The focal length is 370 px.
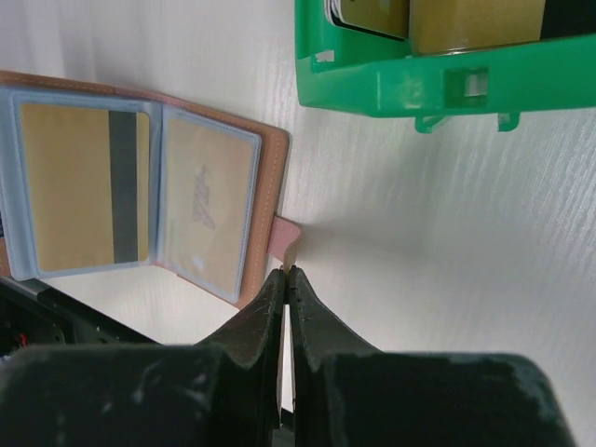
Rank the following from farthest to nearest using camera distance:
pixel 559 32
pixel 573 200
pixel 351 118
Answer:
pixel 351 118 > pixel 573 200 > pixel 559 32

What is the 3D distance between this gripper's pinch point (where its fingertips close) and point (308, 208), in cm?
3.9

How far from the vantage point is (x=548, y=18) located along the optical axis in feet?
0.322

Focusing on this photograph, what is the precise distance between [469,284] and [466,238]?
0.066 ft

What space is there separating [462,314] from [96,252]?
0.186 metres

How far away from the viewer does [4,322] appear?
1.116 ft

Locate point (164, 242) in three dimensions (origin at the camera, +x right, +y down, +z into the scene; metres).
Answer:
(-0.079, 0.009, 0.215)

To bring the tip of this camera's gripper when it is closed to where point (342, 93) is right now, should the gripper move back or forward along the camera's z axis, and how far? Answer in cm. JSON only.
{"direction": "back", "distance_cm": 6.4}

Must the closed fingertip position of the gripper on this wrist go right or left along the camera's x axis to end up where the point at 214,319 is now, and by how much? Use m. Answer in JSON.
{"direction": "left", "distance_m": 0.049}

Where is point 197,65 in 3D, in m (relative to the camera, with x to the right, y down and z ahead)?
(-0.049, -0.078, 0.176)

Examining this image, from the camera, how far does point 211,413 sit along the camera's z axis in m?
0.030

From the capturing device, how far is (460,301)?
0.154m

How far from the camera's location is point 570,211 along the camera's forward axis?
0.412ft

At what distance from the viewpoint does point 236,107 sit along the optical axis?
174mm

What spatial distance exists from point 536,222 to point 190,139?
15.6cm

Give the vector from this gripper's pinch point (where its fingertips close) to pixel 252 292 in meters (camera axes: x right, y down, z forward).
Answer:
(-0.021, 0.016, 0.049)

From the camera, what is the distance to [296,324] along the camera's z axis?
0.298 ft

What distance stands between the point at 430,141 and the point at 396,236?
0.042 metres

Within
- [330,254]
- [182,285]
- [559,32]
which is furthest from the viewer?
[182,285]

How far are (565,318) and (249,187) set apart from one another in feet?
0.465

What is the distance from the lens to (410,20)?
0.401 feet

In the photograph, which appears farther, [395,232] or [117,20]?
[117,20]

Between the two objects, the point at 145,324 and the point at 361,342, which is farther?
the point at 145,324

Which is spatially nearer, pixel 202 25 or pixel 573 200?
pixel 573 200

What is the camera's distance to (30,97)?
0.155m

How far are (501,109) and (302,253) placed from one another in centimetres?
13.1

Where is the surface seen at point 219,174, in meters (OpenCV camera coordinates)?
(-0.039, -0.026, 0.181)
